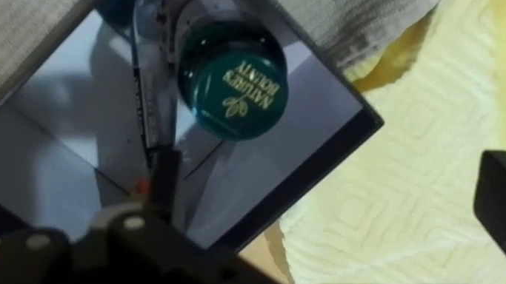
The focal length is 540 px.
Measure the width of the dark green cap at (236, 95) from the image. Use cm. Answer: 3.9
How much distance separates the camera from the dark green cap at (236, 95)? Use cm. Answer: 21.6
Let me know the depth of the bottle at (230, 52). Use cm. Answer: 21.1
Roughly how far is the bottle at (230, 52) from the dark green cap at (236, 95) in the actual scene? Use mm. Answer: 18
